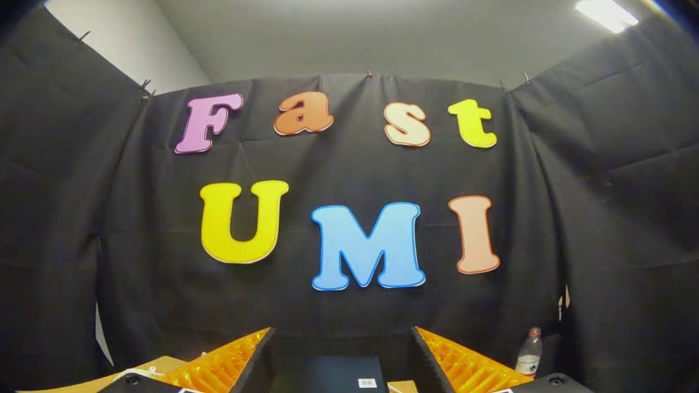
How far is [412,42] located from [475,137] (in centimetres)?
167.7

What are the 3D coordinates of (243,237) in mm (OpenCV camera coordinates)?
(-352, 150, 867)

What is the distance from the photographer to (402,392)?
1.763 ft

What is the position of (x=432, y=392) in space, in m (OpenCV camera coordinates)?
(0.035, 0.093, 0.084)

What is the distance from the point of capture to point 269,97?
3.744 ft

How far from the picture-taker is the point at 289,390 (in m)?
0.326

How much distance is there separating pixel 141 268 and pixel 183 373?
102.9cm

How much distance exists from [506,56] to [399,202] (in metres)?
2.237

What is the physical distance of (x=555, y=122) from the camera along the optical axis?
85.3 centimetres

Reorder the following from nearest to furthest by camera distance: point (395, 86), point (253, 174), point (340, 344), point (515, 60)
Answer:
point (340, 344)
point (253, 174)
point (395, 86)
point (515, 60)

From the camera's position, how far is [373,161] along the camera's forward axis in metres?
0.981

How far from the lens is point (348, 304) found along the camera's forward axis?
0.780 metres

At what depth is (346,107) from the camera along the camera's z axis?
1092mm

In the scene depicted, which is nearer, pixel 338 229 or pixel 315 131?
pixel 338 229

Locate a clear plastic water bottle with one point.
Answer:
[529, 353]

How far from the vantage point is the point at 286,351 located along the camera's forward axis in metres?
0.715

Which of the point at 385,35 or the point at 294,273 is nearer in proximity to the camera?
the point at 294,273

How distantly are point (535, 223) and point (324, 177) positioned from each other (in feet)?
2.562
